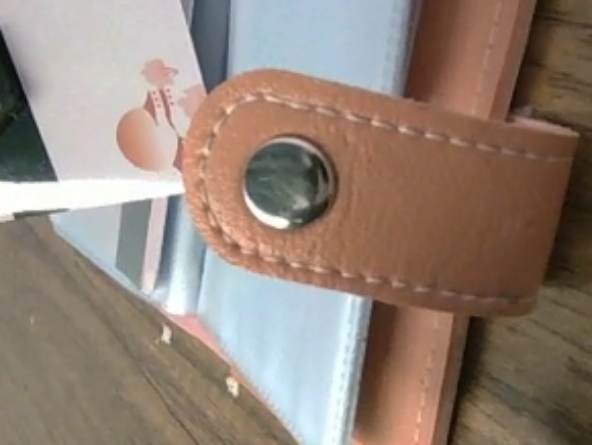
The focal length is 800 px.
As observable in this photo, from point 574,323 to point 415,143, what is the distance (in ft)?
0.11

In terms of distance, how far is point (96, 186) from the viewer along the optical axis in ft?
0.54

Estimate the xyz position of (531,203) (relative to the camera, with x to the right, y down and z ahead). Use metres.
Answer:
(0.025, -0.002, 0.082)

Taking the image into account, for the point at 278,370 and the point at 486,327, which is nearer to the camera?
the point at 486,327

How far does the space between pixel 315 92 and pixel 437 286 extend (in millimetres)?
24

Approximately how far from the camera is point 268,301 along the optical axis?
0.438 feet

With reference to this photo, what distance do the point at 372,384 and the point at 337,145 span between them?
53 mm

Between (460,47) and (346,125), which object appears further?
(460,47)

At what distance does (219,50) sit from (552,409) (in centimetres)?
9.1

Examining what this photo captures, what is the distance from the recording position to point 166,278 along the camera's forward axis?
16.8 cm

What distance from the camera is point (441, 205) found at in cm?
8.1

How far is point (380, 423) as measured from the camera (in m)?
0.12

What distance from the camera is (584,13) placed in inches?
3.59

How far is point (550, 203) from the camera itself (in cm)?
8.3

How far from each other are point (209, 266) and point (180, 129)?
0.088 feet

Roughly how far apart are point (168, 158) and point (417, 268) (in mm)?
86

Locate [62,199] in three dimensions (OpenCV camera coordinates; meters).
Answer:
(-0.046, -0.005, 0.167)

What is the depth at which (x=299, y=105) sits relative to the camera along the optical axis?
78mm

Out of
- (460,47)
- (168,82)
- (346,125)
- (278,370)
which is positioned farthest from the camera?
(168,82)

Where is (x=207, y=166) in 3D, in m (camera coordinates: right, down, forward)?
(-0.009, -0.006, 0.081)

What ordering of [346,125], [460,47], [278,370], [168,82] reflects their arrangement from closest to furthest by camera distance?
[346,125], [460,47], [278,370], [168,82]

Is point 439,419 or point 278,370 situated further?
point 278,370

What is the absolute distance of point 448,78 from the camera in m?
0.10
